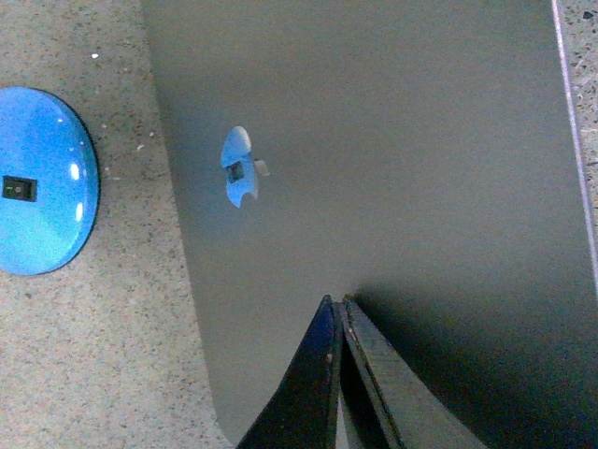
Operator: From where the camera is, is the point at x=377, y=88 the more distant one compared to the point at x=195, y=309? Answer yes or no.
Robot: No
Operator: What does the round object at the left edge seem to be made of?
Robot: It seems to be made of shiny plastic.
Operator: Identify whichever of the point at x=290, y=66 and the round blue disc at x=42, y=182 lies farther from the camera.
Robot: round blue disc at x=42, y=182
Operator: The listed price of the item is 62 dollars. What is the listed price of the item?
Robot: The listed price is 62 dollars.
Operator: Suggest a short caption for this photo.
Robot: Gripper above a grey panel
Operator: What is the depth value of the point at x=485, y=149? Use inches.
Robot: 3
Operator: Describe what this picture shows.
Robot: Dark gripper fingers reach over a smooth grey panel with a small reflection on it, while a glossy blue disc with a dark rectangular mark lies on a speckled grey surface to the left.
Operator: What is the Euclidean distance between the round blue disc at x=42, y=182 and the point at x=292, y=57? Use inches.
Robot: 9
